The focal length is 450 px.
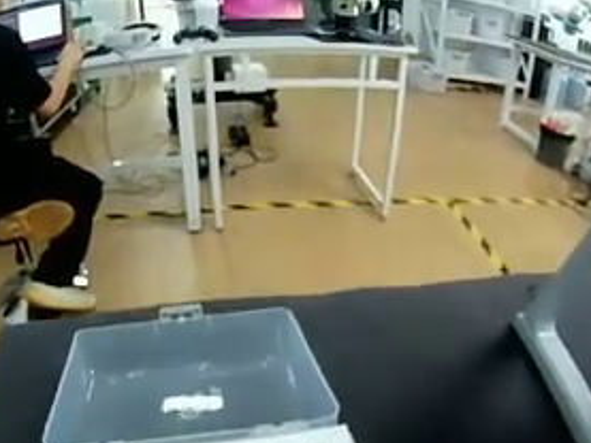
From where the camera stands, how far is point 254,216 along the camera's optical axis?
75.51 inches

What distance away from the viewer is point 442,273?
1647 millimetres

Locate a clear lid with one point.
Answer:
(190, 378)

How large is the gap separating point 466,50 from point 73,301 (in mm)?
4183

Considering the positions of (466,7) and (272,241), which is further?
(466,7)

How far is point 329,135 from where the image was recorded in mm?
2765

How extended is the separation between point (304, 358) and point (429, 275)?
1494 mm

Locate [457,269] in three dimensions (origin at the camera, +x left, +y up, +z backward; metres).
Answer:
(-0.628, -0.165, -1.671)

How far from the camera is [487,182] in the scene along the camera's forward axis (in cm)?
237.7

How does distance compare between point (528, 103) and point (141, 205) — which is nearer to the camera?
point (141, 205)

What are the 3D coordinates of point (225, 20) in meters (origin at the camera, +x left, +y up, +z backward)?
(0.266, 0.860, -1.763)

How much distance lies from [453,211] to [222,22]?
4.310ft

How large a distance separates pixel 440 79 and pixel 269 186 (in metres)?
2.598

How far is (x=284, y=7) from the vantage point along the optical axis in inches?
69.62

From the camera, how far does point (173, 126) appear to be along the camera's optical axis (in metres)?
2.871

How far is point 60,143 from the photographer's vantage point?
271.6 cm

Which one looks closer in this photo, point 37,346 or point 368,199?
point 37,346

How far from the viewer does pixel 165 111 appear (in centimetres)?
315.3
